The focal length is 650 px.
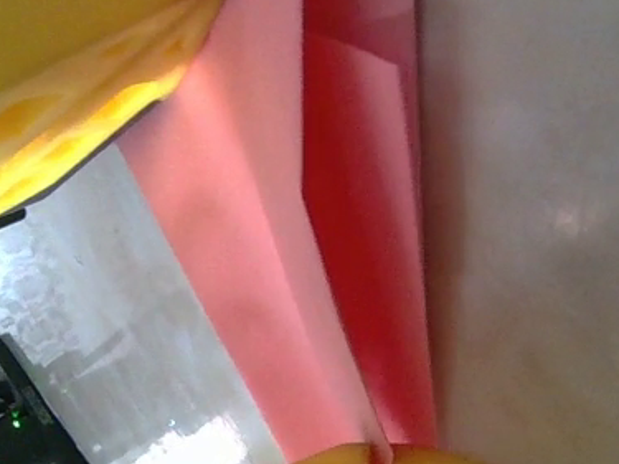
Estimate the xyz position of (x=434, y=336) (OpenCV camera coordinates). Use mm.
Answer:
(16, 13, 80)

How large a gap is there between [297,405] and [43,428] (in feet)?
1.19

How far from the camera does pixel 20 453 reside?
0.41 metres

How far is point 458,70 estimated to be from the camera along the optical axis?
0.201 feet

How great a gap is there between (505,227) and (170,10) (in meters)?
0.04

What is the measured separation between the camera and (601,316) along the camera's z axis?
2.28 inches

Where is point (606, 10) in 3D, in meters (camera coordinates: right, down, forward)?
(0.023, -0.017, 0.047)

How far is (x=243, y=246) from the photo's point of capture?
0.10 m

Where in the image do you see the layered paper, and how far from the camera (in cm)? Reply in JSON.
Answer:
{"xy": [362, 190], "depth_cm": 7.6}

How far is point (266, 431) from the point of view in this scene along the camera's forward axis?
5.44 inches

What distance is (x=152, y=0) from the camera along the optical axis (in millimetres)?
71

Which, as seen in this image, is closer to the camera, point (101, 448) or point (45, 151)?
point (45, 151)

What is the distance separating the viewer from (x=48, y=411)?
431 mm

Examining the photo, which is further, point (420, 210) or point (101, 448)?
point (101, 448)

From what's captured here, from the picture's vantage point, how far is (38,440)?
42.0cm

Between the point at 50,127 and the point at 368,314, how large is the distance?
0.05 metres

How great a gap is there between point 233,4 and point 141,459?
0.22 m

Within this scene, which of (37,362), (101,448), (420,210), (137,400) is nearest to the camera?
(420,210)
